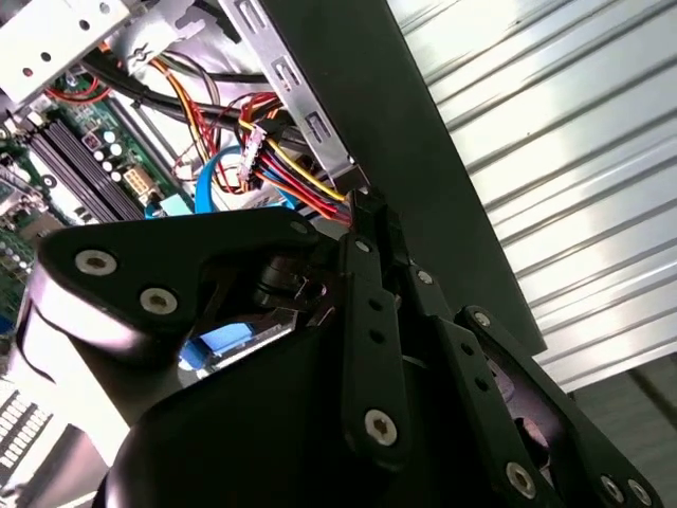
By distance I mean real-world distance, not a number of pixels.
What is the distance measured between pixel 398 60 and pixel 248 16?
53 mm

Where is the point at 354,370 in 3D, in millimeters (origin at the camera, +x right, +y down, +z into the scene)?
(3, 21, 73)

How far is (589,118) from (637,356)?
26.9cm

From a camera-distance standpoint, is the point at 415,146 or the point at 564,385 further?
the point at 564,385

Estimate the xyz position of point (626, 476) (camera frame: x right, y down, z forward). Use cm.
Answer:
(5.9, 4.6, 8.5)

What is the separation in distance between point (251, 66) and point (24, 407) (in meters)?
0.377

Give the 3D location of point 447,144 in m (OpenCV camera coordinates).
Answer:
(0.042, -0.041, 0.158)

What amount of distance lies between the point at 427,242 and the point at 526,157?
0.211m

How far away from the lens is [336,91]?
0.149 meters

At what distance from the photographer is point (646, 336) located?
0.423 metres

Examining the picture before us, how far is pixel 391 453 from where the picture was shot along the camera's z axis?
0.062m

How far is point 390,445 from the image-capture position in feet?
0.207

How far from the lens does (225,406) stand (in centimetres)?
6.5

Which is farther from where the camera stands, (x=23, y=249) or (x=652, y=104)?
(x=23, y=249)

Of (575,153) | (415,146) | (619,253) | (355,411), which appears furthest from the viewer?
(619,253)

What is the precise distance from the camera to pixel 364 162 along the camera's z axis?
162 millimetres

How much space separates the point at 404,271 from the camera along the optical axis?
12.3cm

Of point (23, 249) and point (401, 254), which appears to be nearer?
point (401, 254)

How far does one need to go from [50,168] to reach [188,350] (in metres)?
0.205

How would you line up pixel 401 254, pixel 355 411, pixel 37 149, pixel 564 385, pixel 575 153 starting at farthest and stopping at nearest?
pixel 564 385
pixel 575 153
pixel 37 149
pixel 401 254
pixel 355 411

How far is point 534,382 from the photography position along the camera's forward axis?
0.334 ft

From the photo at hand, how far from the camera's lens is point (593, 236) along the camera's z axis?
375 millimetres

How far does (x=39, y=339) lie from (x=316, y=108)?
116 millimetres
